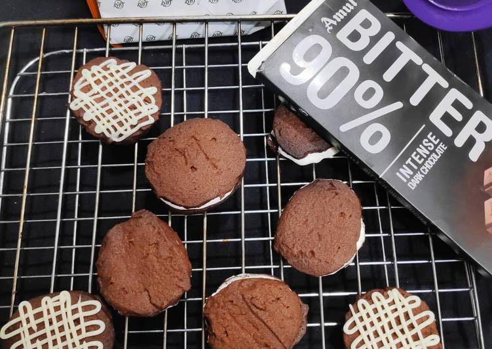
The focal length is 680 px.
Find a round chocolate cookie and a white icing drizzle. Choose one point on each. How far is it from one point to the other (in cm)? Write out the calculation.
Round chocolate cookie: pixel (143, 266), depth ~ 34.9 cm
White icing drizzle: pixel (115, 99), depth ~ 36.9 cm
Gap across the image ~ 9.0 cm
Depth gap = 36.9 - 34.9 = 2.0 cm
Total distance = sqrt(gap across the image**2 + depth gap**2) = sqrt(9.0**2 + 2.0**2) = 9.2 cm
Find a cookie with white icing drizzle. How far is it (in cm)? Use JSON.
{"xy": [390, 321], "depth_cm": 35.0}
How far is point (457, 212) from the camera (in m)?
0.347
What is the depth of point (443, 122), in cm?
35.4
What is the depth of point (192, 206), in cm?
35.8
